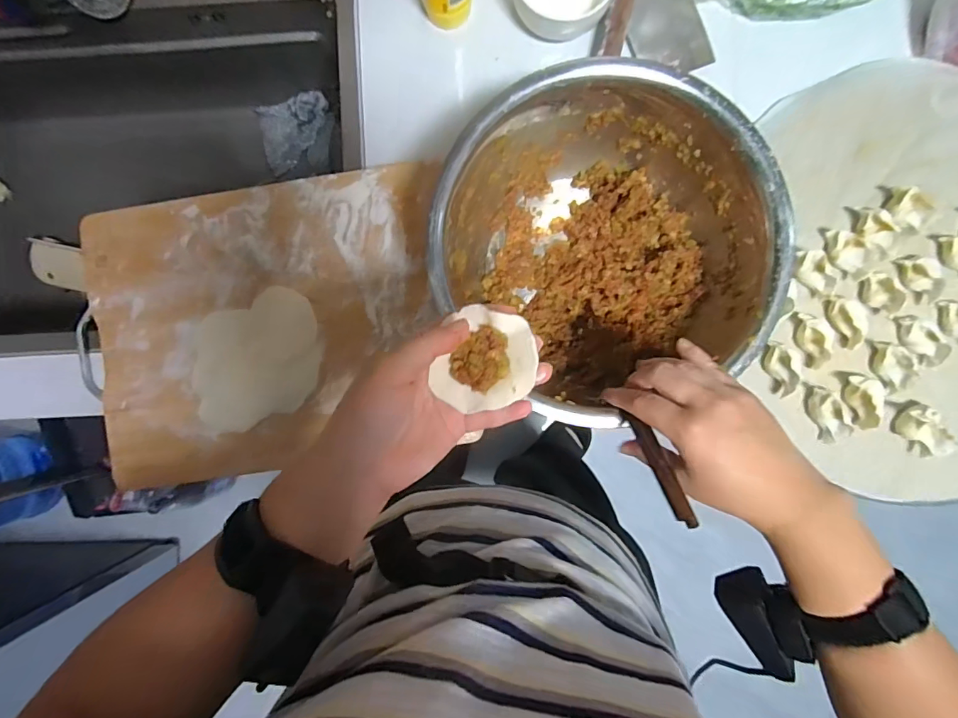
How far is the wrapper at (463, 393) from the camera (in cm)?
29.0
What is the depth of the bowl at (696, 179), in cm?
43.1
